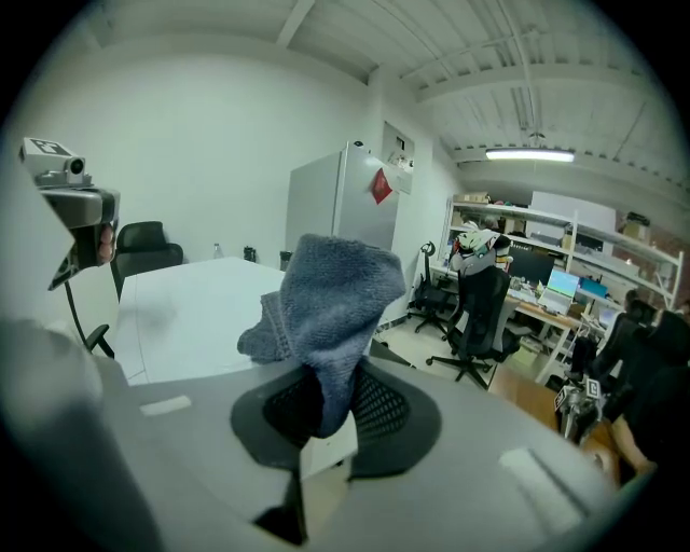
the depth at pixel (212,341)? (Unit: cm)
12.8 cm
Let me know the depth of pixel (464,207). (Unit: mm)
2319 mm
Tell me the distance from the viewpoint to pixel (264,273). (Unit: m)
0.356 m
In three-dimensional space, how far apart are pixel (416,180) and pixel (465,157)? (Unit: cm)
185.4 cm
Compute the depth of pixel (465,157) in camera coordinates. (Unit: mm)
2142 mm
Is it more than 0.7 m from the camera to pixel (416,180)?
Yes
